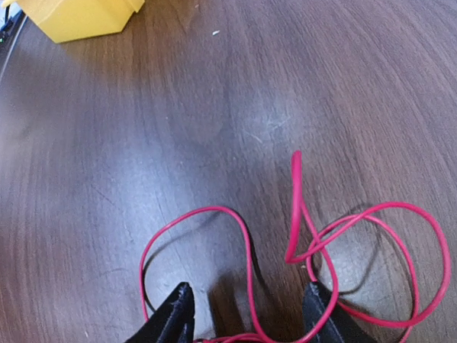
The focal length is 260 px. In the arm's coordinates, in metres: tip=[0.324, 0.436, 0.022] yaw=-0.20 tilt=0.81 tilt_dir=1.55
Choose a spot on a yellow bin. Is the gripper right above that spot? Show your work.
Yellow bin: at (70, 7)
Where the gripper would land: (252, 294)
Offset right in the picture ≈ -0.130 m
Offset up in the picture ≈ 0.181 m
Picture right, in the arm's axes = (cos(yaw), sin(yaw)) = (cos(-0.20), sin(-0.20)) = (0.980, -0.199)
Picture up, in the arm's axes = (-sin(yaw), cos(yaw)) = (0.199, 0.980)
Move = offset right × picture right + offset up × picture up = -0.130 × (0.980, -0.199) + 0.181 × (0.199, 0.980) = (-0.091, 0.203) m
Target = tip + move = (0.324, 0.436) + (-0.091, 0.203) = (0.233, 0.639) m
Distance to move = √((-0.091)² + 0.203²) = 0.222 m
Lined up (within 0.02 m)? 0.222 ≥ 0.02, so no
